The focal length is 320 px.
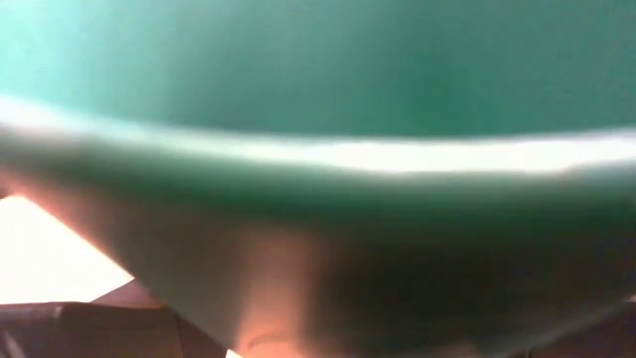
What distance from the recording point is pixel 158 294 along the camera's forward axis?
58 millimetres

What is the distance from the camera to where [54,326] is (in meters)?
0.035

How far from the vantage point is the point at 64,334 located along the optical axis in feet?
0.117

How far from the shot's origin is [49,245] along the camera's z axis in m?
0.329

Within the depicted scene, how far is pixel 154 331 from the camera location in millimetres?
50

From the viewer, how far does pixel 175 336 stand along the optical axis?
0.056m

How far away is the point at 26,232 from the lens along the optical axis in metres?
0.342

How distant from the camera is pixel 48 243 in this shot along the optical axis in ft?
1.086
